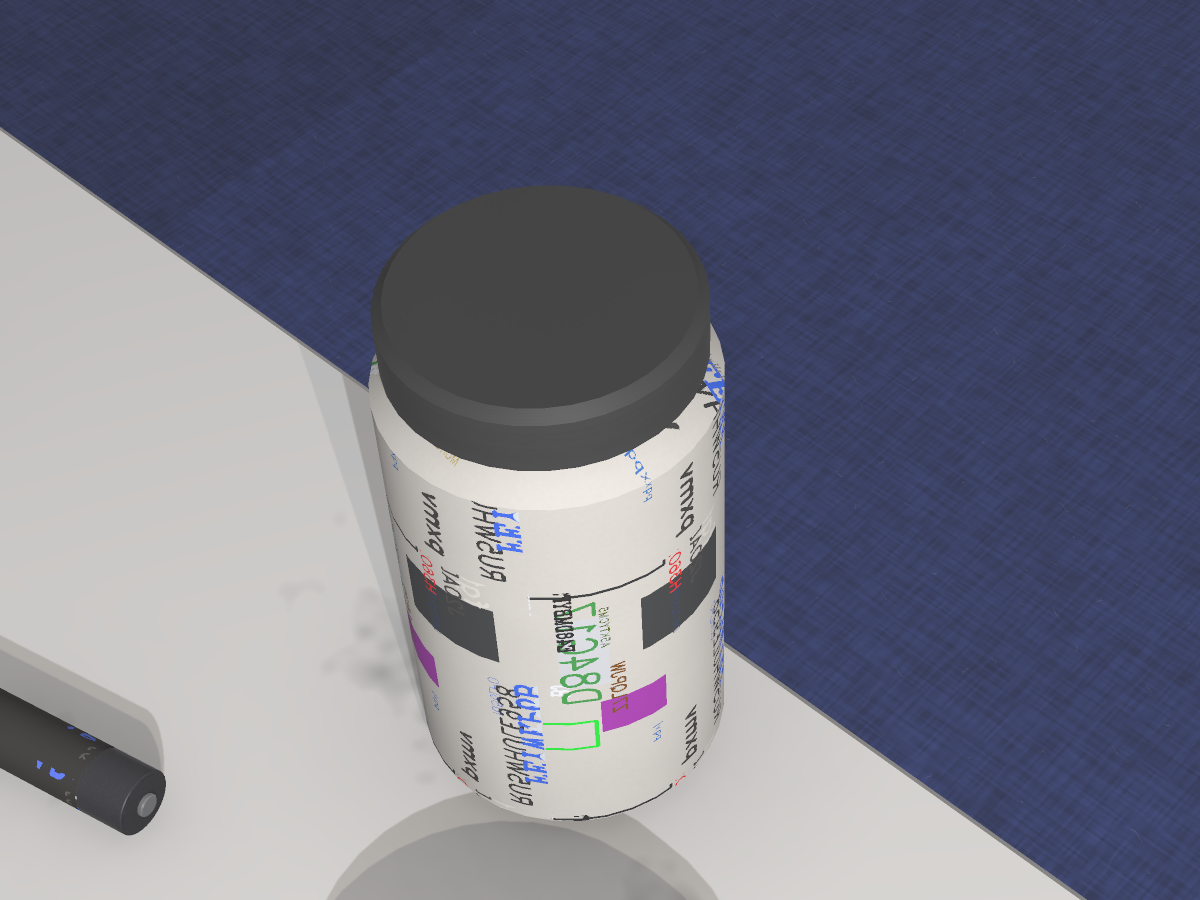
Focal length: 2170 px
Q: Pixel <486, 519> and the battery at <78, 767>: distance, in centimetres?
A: 12.3 cm
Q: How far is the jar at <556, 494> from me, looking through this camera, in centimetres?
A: 35.9 cm
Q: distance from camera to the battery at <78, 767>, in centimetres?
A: 43.5 cm
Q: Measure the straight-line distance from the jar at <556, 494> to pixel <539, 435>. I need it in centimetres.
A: 1.4 cm
